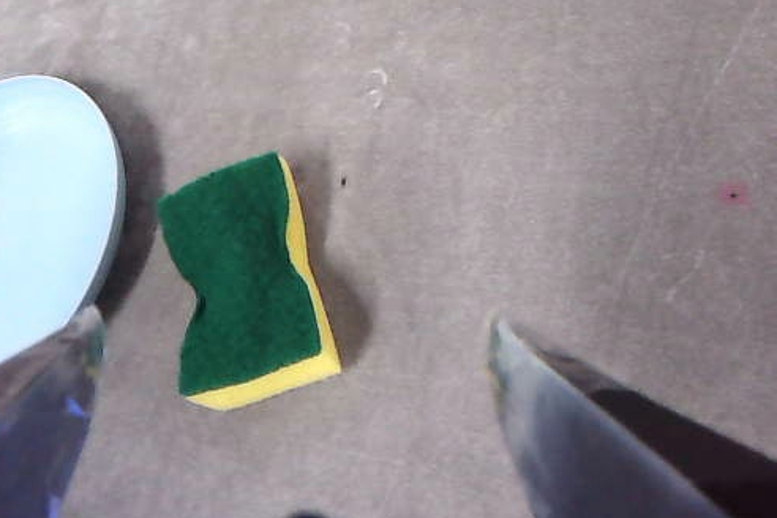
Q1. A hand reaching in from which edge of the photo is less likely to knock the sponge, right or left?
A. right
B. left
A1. A

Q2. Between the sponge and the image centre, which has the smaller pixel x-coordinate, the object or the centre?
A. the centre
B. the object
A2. B

